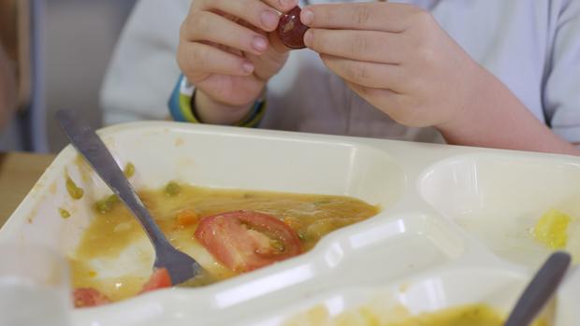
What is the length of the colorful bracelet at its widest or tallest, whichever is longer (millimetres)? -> Roughly 67 millimetres.
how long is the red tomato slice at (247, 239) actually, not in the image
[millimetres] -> 58 millimetres, roughly.
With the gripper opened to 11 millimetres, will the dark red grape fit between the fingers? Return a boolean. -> false
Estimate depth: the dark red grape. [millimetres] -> 671 millimetres from the camera.
